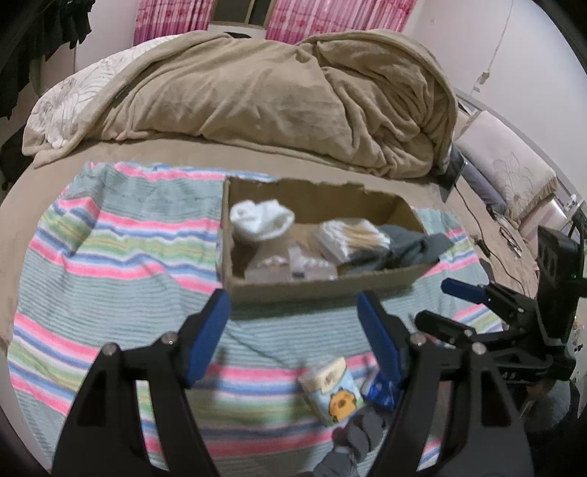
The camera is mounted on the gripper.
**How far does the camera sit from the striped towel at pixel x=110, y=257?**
202 millimetres

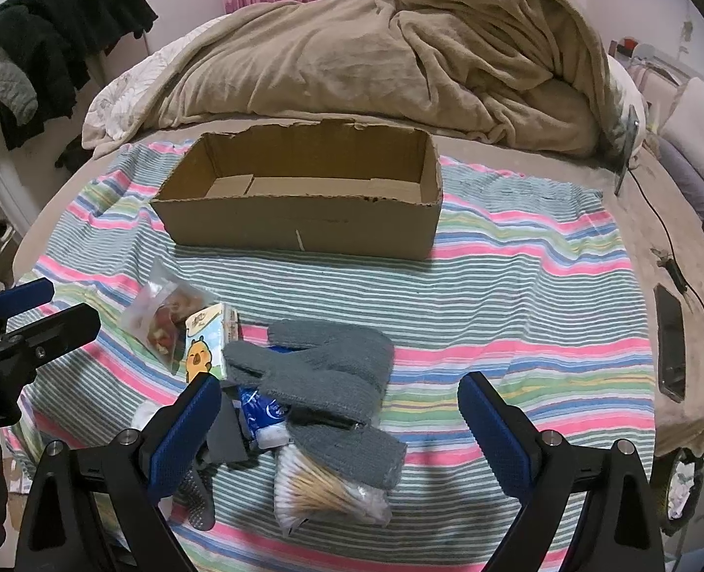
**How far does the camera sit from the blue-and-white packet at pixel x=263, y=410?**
181 millimetres

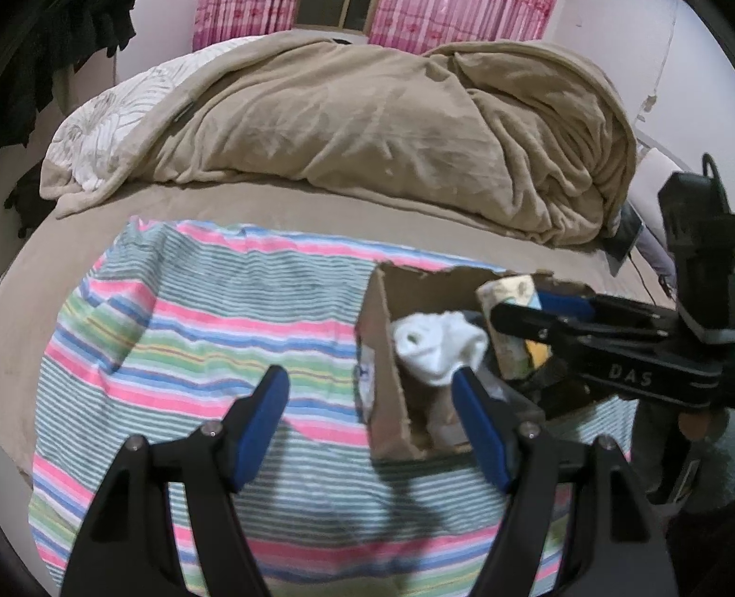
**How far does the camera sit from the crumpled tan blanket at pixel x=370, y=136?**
350 millimetres

